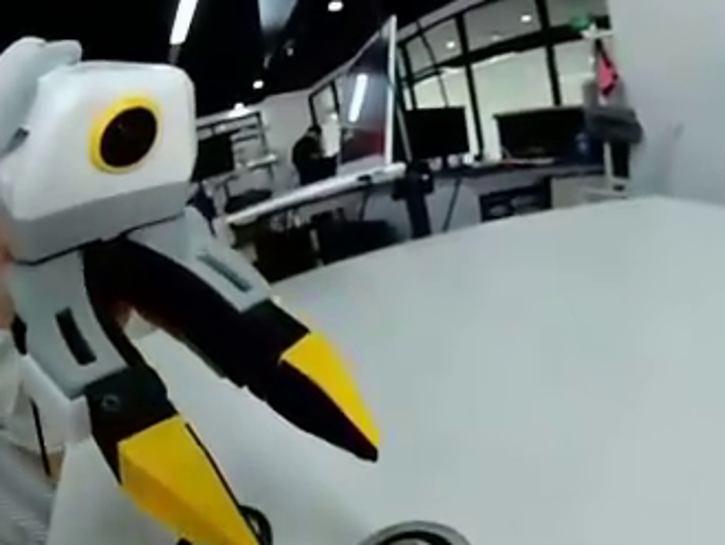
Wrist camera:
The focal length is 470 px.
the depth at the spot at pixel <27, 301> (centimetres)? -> 12.4 cm
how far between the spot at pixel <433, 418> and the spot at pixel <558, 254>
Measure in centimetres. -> 31.7 cm
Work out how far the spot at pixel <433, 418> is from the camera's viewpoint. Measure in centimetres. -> 21.8 cm
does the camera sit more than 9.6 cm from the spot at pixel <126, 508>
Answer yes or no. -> yes
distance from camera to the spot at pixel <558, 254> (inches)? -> 18.4 in
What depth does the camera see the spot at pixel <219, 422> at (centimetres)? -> 26.1 cm
